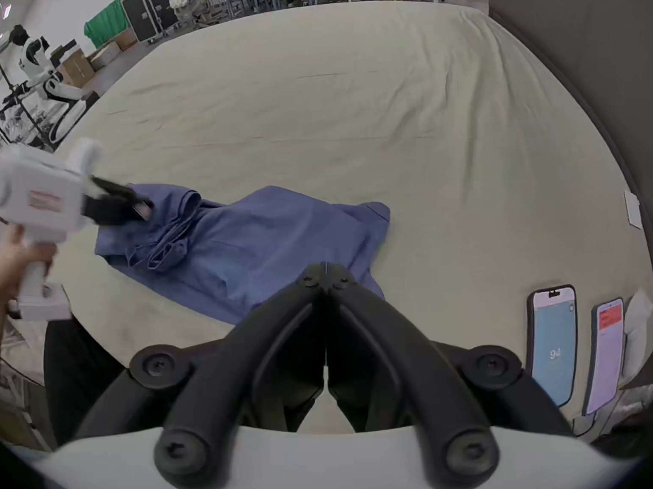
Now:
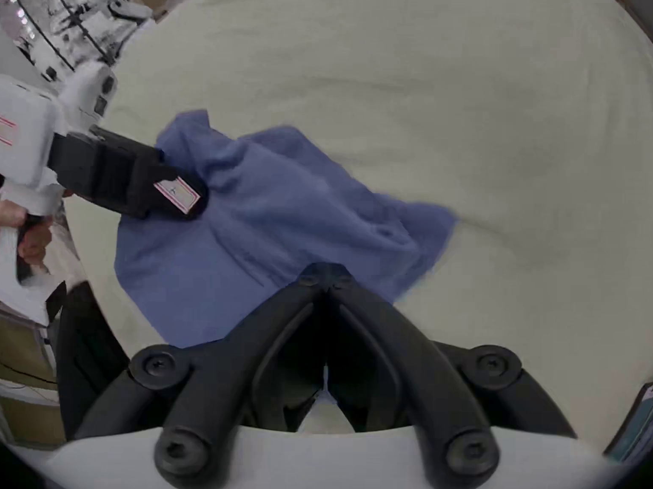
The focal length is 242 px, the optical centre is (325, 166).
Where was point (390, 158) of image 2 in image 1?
[237, 182]
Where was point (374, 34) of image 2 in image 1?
[237, 110]
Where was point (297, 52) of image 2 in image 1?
[192, 130]
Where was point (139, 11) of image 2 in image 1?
[71, 92]
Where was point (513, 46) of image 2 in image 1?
[330, 92]
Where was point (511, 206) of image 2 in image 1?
[305, 190]
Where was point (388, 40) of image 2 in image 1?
[245, 112]
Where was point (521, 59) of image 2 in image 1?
[332, 100]
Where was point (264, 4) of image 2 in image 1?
[172, 92]
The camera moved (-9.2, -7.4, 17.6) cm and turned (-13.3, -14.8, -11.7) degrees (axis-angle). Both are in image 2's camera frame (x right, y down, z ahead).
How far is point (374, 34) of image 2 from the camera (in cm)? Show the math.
In image 1: (237, 110)
Lens distortion: too large to triangulate
Depth ≈ 30.5 cm
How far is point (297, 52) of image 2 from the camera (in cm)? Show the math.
In image 1: (192, 130)
Lens distortion: too large to triangulate
Depth ≈ 32.3 cm
